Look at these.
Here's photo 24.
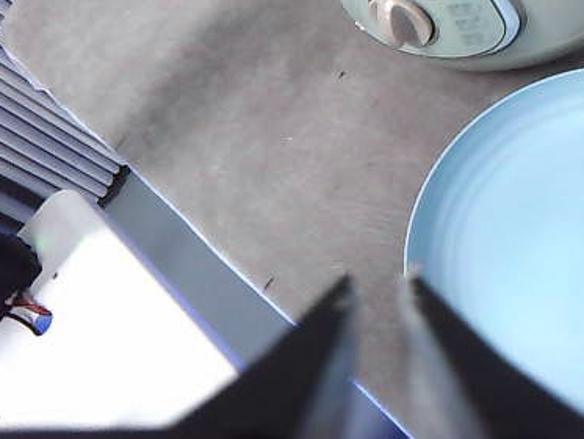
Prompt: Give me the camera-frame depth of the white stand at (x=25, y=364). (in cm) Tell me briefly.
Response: It's roughly 59.4 centimeters from the lens.

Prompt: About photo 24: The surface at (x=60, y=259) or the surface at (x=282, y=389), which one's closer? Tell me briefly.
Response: Pretty sure it's the surface at (x=282, y=389).

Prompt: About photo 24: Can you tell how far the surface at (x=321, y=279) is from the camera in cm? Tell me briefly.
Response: 44.5 centimeters, roughly.

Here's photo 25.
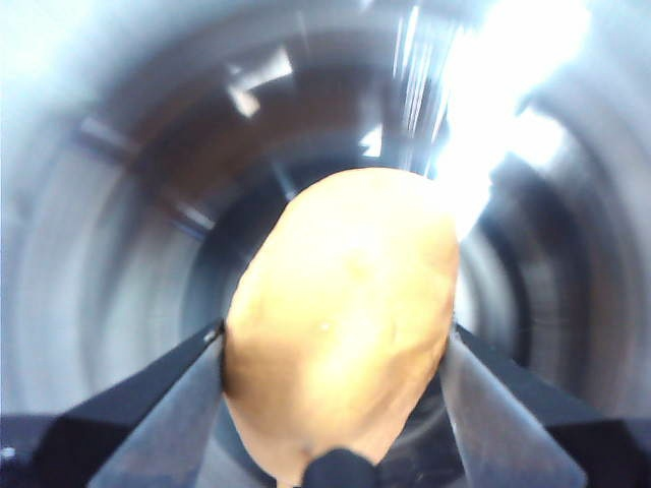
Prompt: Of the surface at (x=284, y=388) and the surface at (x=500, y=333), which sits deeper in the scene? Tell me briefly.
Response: The surface at (x=500, y=333) is the farther one.

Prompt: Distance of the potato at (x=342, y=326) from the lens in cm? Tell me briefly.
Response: Looks like 10.1 centimeters.

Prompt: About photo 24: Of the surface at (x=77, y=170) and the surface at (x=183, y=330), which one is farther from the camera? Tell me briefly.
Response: It's the surface at (x=77, y=170).

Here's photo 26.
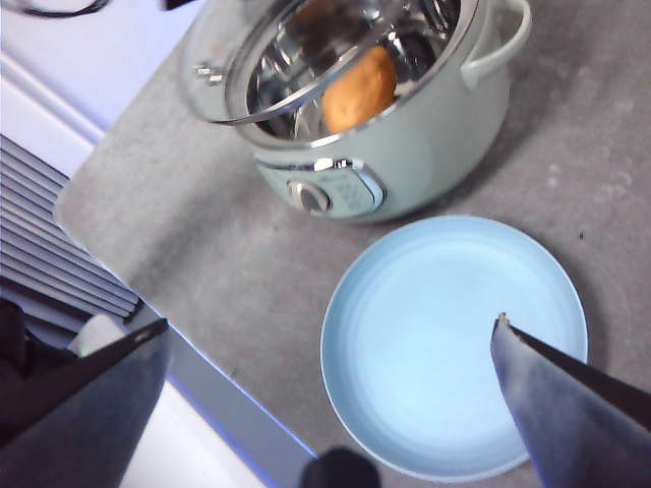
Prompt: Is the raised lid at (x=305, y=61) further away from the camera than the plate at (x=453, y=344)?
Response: Yes

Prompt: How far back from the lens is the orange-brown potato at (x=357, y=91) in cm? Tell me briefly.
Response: Estimated at 40.0 centimeters.

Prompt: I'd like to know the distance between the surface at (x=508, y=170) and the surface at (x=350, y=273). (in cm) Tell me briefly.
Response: About 16.9 centimeters apart.

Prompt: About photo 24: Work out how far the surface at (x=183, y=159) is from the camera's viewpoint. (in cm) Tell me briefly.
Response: It's 56.1 centimeters away.

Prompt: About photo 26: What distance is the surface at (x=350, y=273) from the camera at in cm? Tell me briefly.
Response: The depth is 41.3 centimeters.

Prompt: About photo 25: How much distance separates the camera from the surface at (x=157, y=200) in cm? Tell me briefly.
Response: The surface at (x=157, y=200) sits about 18.8 centimeters away.

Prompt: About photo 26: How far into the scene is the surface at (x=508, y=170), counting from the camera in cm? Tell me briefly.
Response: 41.2 centimeters from the camera.

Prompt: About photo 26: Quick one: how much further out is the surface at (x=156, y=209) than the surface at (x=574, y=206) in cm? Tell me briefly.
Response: 26.7 centimeters, approximately.

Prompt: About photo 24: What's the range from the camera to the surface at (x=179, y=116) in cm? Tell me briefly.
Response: 58.5 centimeters, roughly.

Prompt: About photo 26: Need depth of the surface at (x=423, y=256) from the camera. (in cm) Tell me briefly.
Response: Estimated at 40.4 centimeters.

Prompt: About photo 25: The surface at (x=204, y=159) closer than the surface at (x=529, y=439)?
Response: No

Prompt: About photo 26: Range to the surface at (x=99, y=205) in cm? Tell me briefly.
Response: The depth is 71.1 centimeters.

